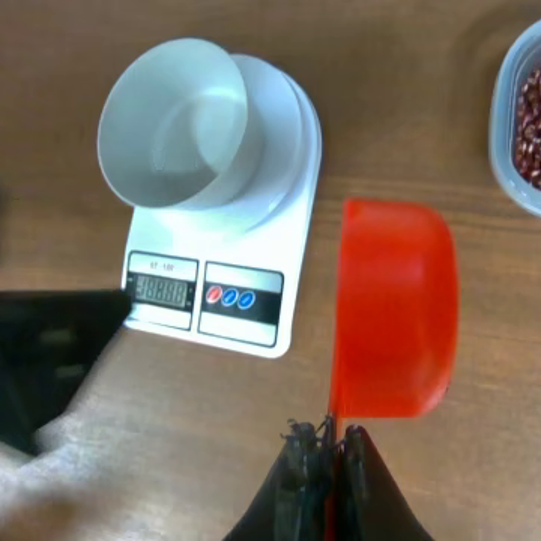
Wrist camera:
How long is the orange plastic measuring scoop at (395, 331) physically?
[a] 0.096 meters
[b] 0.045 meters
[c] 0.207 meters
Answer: [b] 0.045 meters
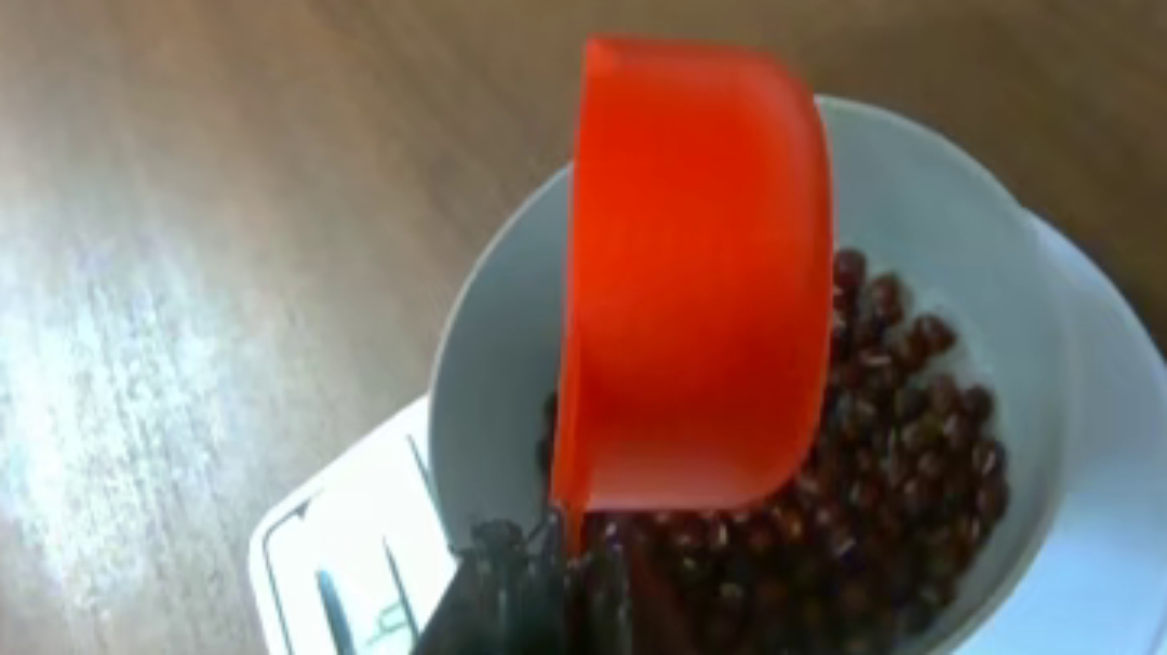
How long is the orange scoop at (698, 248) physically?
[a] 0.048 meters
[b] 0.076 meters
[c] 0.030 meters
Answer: [a] 0.048 meters
